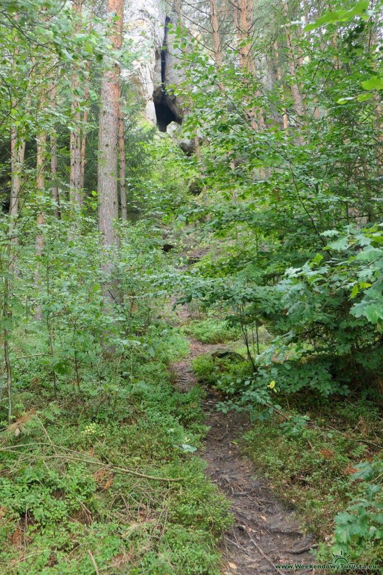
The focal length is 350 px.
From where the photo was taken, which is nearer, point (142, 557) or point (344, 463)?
point (142, 557)

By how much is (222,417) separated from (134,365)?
1.75m

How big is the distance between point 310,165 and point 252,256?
1.68 m

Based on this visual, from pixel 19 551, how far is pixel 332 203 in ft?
17.9

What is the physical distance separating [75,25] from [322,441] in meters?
7.50

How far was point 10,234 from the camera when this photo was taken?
3875 millimetres

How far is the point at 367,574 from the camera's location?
2961 millimetres

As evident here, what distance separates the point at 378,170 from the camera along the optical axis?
20.3ft

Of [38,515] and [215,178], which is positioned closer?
[38,515]

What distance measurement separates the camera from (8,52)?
4246mm

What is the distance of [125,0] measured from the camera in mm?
23438

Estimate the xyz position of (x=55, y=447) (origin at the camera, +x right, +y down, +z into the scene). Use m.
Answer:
(-1.55, 1.83, 3.98)

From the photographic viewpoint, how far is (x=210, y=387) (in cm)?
698

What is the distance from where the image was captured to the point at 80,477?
12.0 ft

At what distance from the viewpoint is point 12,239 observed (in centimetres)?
406

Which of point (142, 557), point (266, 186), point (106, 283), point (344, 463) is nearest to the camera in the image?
point (142, 557)

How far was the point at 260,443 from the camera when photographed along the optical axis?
494cm

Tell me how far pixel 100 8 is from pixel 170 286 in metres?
13.9

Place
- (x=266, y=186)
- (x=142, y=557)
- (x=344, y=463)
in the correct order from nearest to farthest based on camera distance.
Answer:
(x=142, y=557) < (x=344, y=463) < (x=266, y=186)

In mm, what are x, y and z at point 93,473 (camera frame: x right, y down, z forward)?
(-1063, 2013, 3777)

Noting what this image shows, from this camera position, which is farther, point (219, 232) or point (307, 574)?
point (219, 232)

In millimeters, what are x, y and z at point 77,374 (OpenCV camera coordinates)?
(-1613, 1229, 4918)

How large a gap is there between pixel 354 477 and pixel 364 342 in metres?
3.72
